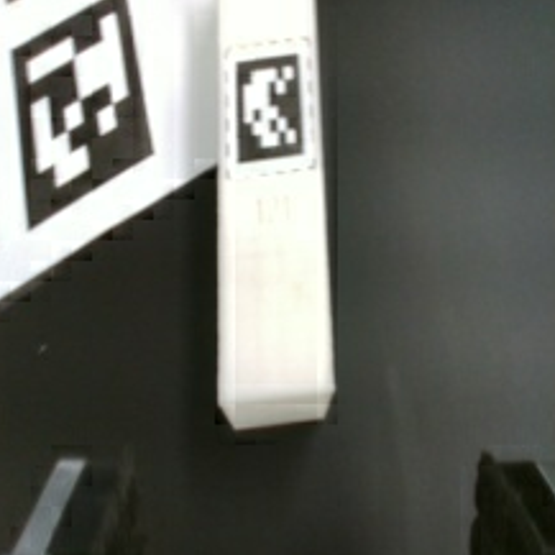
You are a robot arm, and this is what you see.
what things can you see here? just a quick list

pale block with a marker, white sheet with a marker, dark surface, gripper tips

how far away is pixel (34, 459) from the camera in this shot

134mm.

Determine whether the point at (80, 111) is positioned at a distance of less than 60mm from the camera. Yes or no?

No.

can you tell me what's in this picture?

a long pale block with a black and white square marker on it sits on a dark surface, next to part of a white sheet with a bigger marker, with gripper tips at the bottom corners.

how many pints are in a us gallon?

there are 8 pints in a us gallon.

What distance separates pixel (11, 507) from the camera?

132mm.

